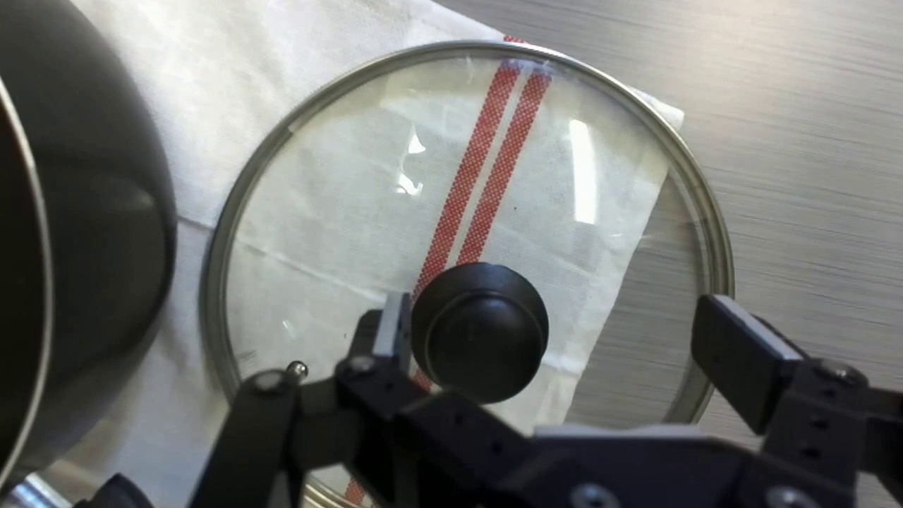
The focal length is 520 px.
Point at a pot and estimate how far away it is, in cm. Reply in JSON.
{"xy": [86, 185], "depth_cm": 15.9}
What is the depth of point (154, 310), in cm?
21.2
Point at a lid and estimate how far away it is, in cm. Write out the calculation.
Location: (475, 154)
Edge pixels: (228, 200), (732, 264)
Size in pixels = √((732 - 228)² + (264 - 200)²) = 508 px
Real size ≈ 23.8 cm
Depth = focal length · real size / size in pixels = 520 · 23.8 / 508 = 24.4 cm
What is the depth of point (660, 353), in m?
0.260
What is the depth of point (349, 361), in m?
0.115
